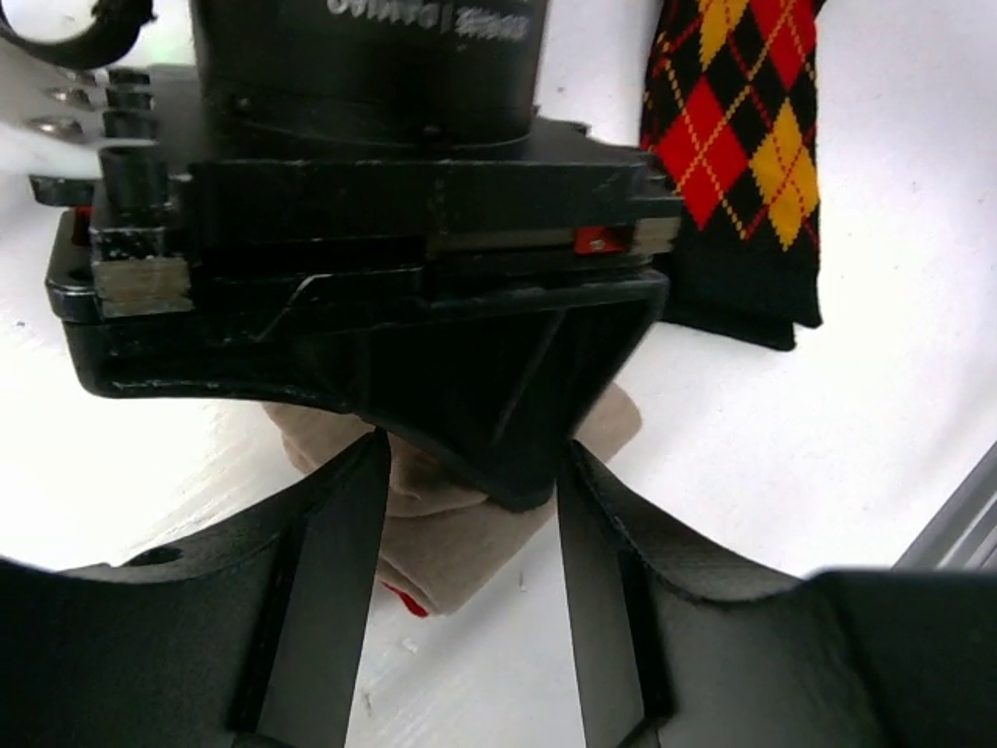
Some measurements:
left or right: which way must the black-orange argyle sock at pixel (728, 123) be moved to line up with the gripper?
Left.
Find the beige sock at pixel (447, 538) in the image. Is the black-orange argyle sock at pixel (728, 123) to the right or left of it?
Right.
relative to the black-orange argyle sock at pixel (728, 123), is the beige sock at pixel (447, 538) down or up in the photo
Down.
